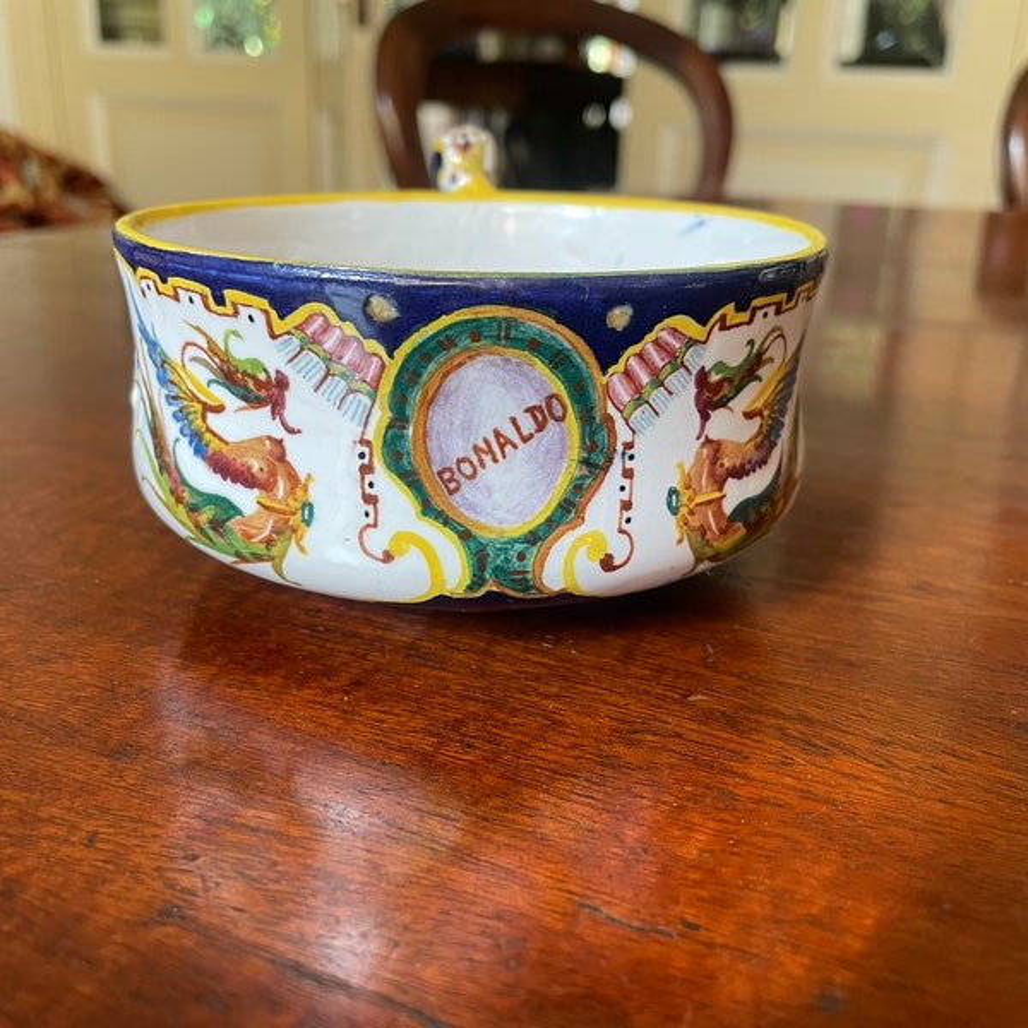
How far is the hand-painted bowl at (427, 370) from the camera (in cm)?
26.3
